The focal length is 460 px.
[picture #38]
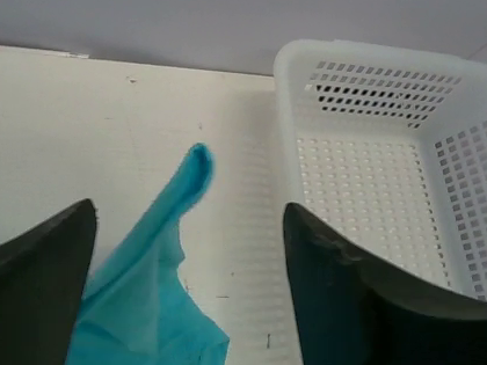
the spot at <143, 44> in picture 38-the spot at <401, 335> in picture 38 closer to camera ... The spot at <401, 335> in picture 38
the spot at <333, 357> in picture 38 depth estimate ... 9.7 centimeters
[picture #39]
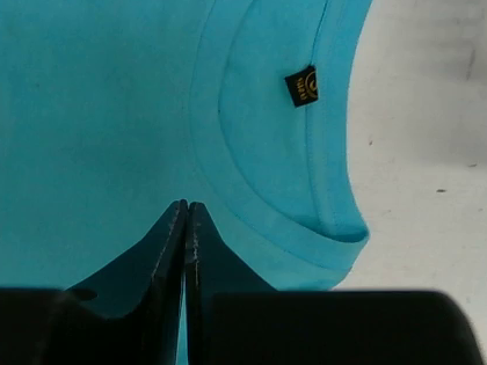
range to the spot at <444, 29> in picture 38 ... 47.1 centimeters
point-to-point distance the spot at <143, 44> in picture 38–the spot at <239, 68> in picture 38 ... 10.8 centimeters
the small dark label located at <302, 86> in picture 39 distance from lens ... 22.3 centimeters
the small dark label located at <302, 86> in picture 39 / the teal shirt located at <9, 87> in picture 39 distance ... 14.0 centimeters
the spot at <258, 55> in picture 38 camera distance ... 47.5 centimeters
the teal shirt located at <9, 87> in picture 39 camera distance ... 20.4 centimeters
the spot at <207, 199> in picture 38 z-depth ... 42.8 centimeters
